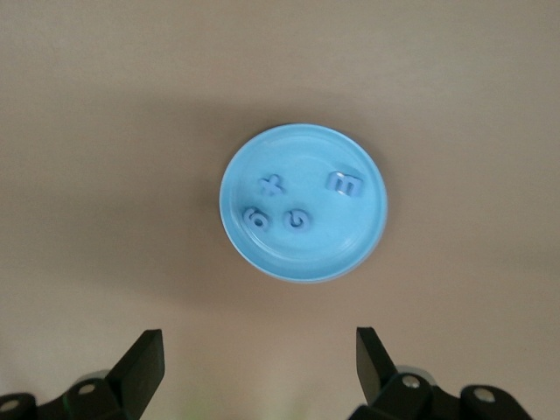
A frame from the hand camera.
Operator: to get to the blue plus at [271, 185], which way does the gripper go and how far on each axis
I need it in mm. Use a full sentence.
Robot: In the tool frame, the blue plus at [271, 185] is offset from the fingertips by 1 mm right, 61 mm up and 261 mm forward.
Operator: How close are the fingertips to the blue plate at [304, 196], distance-wise (mm)? Tell me briefly.
Robot: The blue plate sits 271 mm from the gripper's fingertips.
